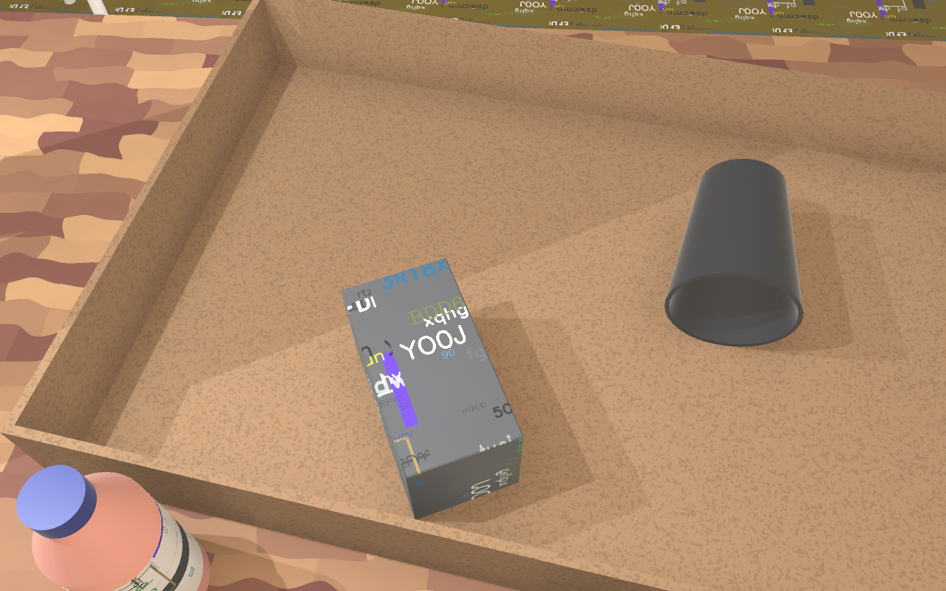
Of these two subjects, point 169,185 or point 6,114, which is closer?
point 169,185

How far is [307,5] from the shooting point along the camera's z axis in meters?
0.669

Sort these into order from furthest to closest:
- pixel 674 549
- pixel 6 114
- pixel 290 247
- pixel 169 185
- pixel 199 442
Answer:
pixel 6 114, pixel 290 247, pixel 169 185, pixel 199 442, pixel 674 549

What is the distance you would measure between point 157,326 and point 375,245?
6.58 inches

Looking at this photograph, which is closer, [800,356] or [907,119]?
[800,356]

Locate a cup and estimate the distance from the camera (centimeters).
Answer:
(742, 245), 51.9 centimeters

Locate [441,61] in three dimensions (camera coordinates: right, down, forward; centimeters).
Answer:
(-2.6, -19.5, 68.6)

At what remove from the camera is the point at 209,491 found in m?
0.468

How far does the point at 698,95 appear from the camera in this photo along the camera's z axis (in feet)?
2.141

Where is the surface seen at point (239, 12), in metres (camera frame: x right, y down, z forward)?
(-0.606, -0.737, 2.139)

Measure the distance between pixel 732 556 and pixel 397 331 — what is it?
0.244 meters

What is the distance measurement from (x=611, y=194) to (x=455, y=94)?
16.7cm

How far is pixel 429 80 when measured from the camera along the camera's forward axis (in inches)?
27.82

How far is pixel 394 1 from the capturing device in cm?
215.6

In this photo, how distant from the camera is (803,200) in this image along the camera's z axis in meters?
0.644

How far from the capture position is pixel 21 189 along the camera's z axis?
2.167 feet

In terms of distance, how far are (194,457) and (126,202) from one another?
0.767ft

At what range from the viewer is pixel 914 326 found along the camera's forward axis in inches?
22.91

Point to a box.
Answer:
(434, 388)
